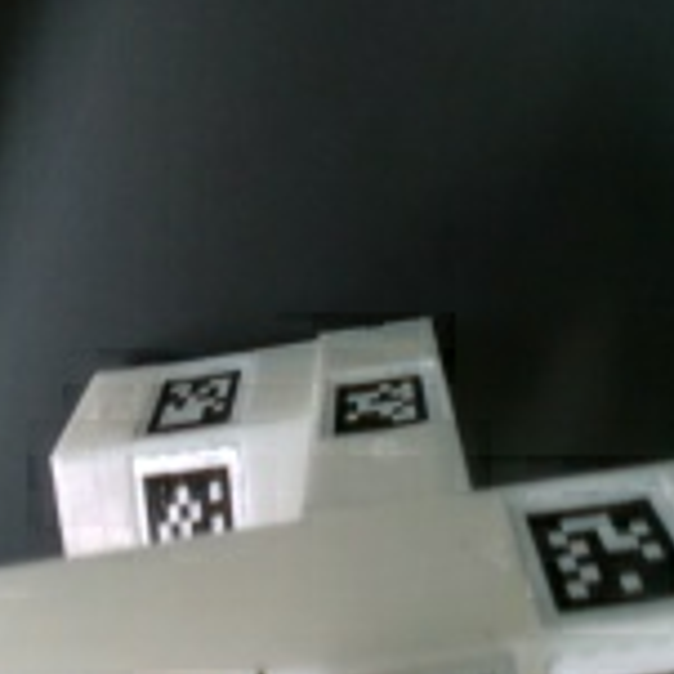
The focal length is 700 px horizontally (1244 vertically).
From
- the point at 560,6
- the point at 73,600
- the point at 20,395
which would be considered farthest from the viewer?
the point at 20,395

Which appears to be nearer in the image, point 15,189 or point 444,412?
point 444,412

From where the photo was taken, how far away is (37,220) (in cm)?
18.6

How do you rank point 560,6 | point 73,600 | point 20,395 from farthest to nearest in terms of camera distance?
point 20,395 > point 560,6 > point 73,600

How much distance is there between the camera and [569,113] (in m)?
0.175

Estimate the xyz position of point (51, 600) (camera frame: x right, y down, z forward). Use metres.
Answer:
(-0.045, 0.023, 0.111)

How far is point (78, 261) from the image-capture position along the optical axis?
0.614 feet

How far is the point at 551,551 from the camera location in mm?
99

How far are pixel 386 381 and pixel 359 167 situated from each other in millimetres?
37

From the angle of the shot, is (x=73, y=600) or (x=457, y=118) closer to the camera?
(x=73, y=600)

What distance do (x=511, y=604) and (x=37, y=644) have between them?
6.8 centimetres

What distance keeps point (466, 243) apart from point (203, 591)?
98 mm

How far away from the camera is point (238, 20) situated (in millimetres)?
176

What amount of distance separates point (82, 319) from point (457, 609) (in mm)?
129

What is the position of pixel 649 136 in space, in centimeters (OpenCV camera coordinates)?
(7.8, -2.8, 17.5)

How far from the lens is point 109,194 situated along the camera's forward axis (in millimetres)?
184

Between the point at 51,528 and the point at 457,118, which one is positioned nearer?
the point at 457,118

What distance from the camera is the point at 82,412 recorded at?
0.574 feet

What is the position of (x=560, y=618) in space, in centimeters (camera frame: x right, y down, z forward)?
(2.8, 2.0, 8.9)

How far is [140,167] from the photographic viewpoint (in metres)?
0.183

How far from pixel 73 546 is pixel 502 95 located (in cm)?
11.9

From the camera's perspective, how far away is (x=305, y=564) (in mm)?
106

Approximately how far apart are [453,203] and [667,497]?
0.277 feet
